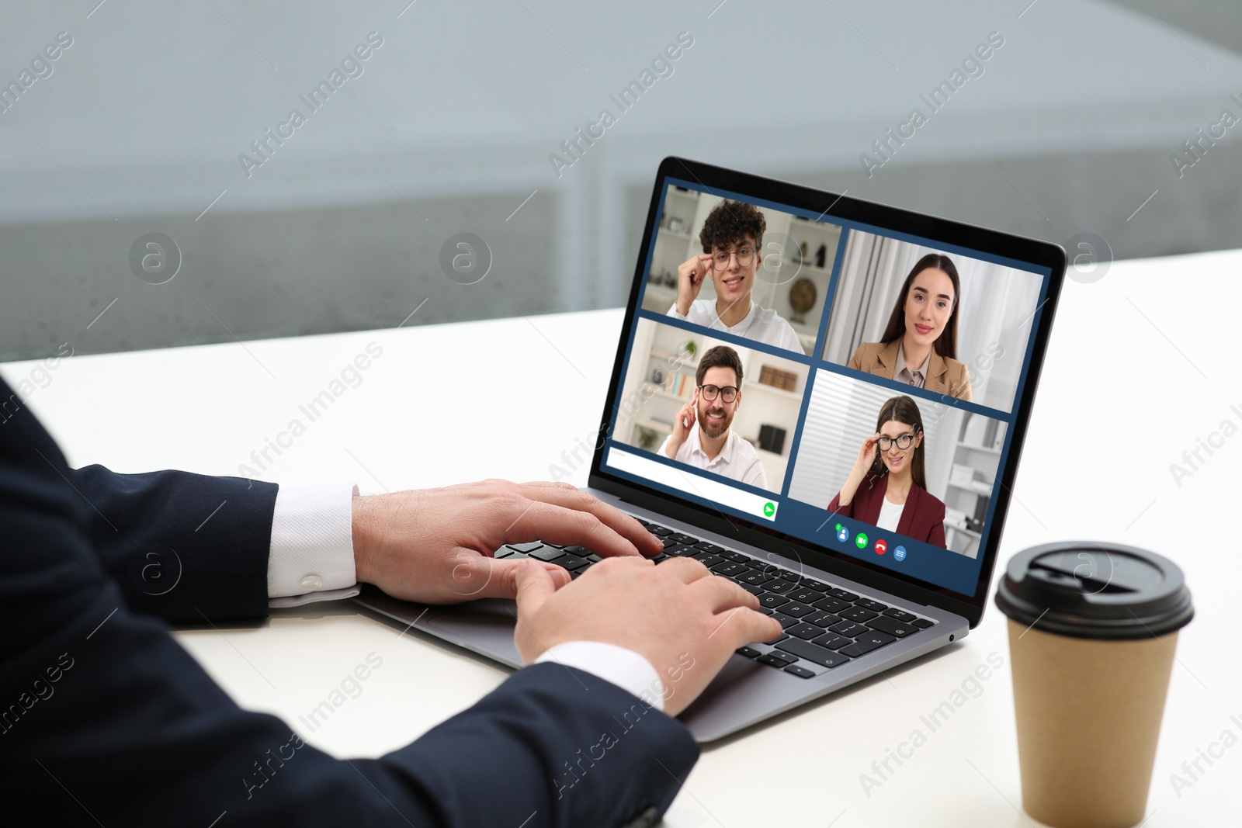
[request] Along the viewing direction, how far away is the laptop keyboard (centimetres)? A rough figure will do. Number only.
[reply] 99
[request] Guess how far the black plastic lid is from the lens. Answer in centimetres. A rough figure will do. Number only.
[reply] 76
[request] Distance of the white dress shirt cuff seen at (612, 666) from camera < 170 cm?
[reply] Yep
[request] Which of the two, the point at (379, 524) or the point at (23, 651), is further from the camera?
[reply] point at (379, 524)
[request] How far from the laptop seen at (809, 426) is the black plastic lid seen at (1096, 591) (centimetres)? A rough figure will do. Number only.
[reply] 29
